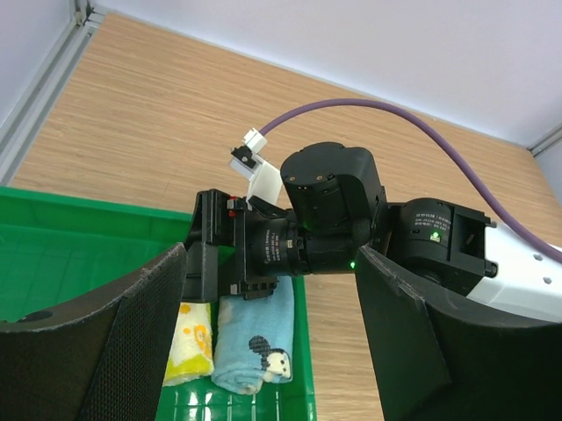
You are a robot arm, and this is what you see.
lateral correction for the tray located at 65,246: left
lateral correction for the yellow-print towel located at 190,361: left
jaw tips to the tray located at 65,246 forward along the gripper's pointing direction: 14.7 centimeters
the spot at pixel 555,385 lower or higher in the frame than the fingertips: lower
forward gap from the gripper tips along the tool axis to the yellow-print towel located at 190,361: 2.0 centimeters
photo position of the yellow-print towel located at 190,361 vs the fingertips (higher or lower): lower
